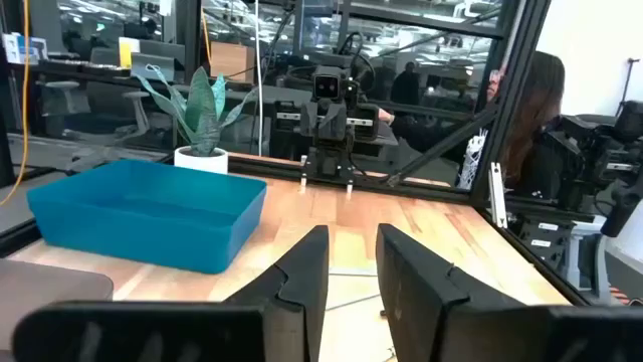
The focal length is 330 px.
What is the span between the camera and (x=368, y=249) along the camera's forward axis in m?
0.506

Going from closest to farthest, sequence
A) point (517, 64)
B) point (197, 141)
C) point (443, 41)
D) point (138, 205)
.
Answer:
point (138, 205) → point (197, 141) → point (517, 64) → point (443, 41)

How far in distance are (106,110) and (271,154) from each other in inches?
97.22

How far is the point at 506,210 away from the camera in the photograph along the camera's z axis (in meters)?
0.775

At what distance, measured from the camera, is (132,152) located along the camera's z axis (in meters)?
2.908

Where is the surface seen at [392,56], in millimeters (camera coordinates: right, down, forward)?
(564, -1060, 2700)

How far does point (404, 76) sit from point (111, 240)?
270.1 centimetres

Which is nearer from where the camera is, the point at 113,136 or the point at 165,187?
the point at 165,187

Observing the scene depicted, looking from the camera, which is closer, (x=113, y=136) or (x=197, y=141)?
(x=197, y=141)

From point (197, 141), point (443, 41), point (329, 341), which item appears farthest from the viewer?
point (443, 41)

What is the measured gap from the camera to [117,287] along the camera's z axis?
13.81 inches

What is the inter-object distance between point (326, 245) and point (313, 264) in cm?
1.4

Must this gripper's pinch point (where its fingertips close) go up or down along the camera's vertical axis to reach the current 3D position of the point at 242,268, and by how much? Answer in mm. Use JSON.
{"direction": "down", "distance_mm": 89}

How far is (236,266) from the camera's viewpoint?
0.418 meters

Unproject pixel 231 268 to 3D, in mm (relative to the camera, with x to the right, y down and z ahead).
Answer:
(-118, 107, 412)

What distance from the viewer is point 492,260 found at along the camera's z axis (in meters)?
0.528

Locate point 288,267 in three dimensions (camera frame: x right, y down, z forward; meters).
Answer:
(-0.008, 0.019, 0.073)

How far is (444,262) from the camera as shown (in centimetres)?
7.7

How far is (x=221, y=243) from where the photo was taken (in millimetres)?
385

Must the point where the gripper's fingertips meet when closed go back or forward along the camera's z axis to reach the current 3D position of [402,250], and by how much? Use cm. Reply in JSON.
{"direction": "back", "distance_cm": 2.6}

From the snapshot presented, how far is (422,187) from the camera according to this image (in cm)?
81.1

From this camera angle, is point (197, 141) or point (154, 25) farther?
point (154, 25)

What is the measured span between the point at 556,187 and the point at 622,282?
84.43 inches

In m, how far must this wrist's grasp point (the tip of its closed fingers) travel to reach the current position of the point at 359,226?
0.479

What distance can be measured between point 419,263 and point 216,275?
1.205ft

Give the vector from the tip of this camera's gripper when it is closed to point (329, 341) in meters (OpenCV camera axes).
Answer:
(-0.006, 0.136, 0.210)

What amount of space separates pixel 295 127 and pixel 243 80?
73.7 centimetres
